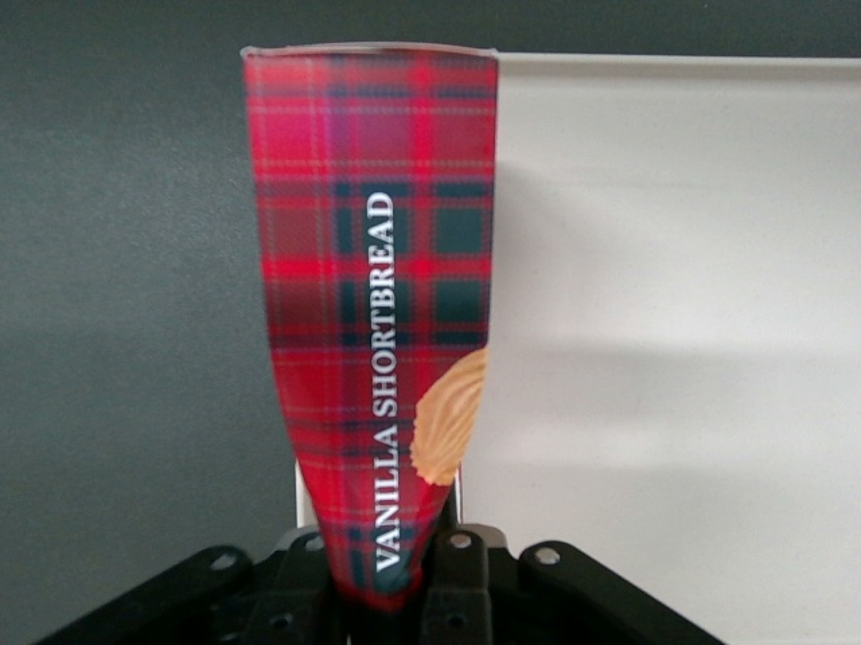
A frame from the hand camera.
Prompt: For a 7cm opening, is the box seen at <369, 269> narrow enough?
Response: Yep.

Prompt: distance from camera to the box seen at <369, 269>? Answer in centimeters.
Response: Its depth is about 8.5cm.

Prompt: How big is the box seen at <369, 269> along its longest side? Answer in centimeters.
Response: Roughly 9.8cm at its longest.

